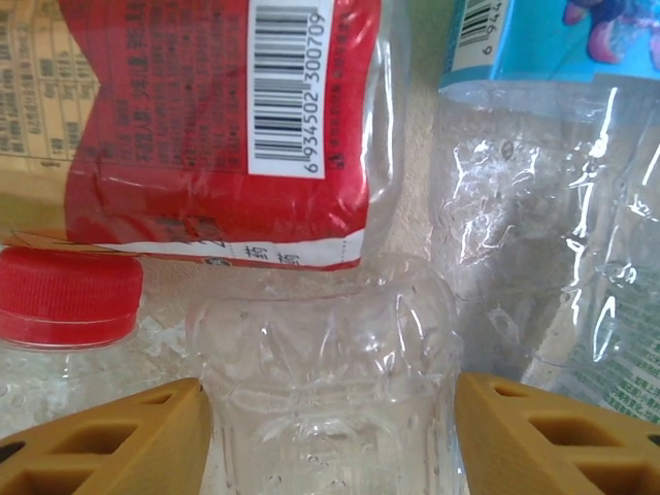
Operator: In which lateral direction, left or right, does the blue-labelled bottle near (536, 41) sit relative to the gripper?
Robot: right
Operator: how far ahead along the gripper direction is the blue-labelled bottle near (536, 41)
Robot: 0.8 centimeters
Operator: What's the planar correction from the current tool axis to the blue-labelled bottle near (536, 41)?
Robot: right 3.6 centimeters; up 7.3 centimeters
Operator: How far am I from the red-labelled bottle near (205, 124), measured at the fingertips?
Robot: 6.5 centimeters
